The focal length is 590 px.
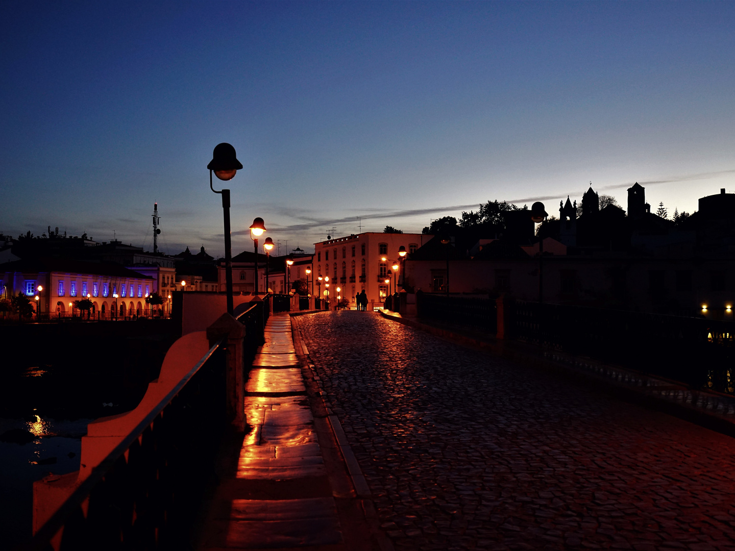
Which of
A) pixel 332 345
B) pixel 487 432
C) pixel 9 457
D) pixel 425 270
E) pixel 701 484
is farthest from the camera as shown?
pixel 425 270

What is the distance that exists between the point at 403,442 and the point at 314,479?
1630mm

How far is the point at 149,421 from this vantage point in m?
3.11

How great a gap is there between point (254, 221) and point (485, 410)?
1195 centimetres

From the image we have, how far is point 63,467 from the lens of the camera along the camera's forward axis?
25.3 metres

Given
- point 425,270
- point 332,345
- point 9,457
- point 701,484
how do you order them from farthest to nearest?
point 425,270, point 9,457, point 332,345, point 701,484

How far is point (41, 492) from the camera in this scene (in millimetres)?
8926

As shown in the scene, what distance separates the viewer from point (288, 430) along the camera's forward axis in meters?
7.63

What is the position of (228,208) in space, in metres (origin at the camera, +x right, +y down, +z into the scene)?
(-2.86, -1.37, 12.11)

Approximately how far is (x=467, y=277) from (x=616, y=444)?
48031 millimetres

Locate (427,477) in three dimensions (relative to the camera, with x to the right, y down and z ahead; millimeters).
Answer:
(576, 1923, 5593)

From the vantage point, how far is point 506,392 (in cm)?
1033

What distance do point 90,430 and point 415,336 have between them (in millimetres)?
14753

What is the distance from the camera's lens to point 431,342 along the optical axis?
66.7ft

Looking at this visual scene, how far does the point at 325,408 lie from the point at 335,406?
195 mm

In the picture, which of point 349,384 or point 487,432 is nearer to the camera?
point 487,432

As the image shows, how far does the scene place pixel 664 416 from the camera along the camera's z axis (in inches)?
330

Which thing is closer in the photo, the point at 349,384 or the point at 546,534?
the point at 546,534

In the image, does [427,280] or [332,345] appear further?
[427,280]

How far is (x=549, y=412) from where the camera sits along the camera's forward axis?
852 cm

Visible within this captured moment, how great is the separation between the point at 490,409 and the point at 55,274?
7327 centimetres

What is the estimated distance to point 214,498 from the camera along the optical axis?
16.3 feet

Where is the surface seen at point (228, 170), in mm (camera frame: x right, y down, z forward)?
(-2516, -1904, 10608)
